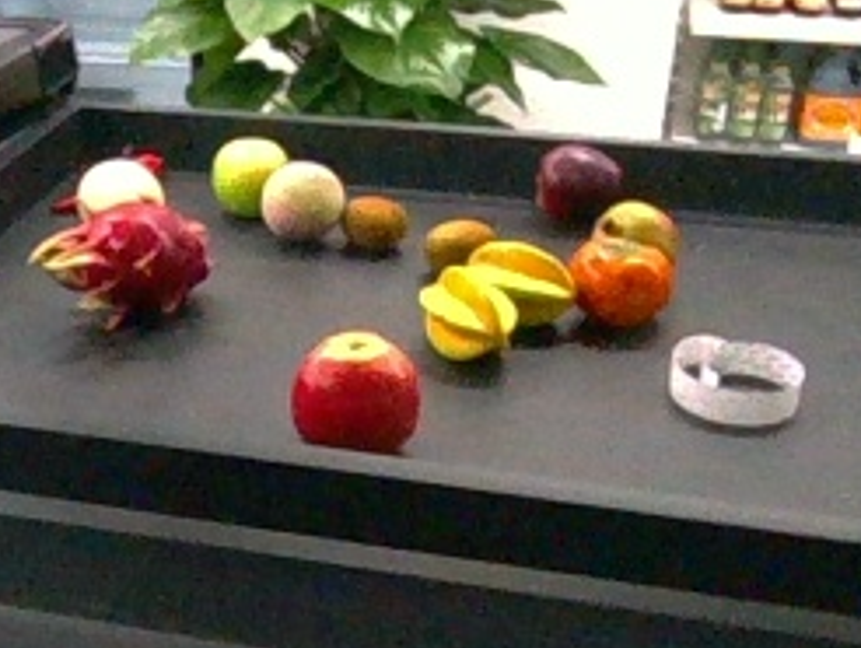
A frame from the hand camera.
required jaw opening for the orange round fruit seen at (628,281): 8.1 cm.
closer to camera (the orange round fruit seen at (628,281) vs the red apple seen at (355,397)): The red apple.
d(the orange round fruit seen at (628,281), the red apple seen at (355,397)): 32.1 cm.
